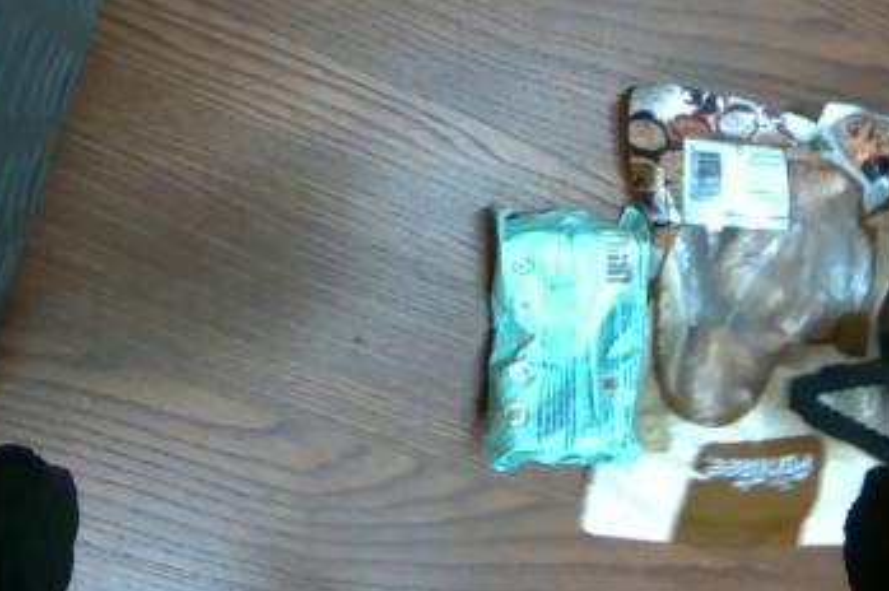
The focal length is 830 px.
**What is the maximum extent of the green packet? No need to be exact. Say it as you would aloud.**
Eleven centimetres

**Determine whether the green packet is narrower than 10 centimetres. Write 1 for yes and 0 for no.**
1

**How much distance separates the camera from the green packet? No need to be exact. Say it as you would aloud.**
Thirty-eight centimetres

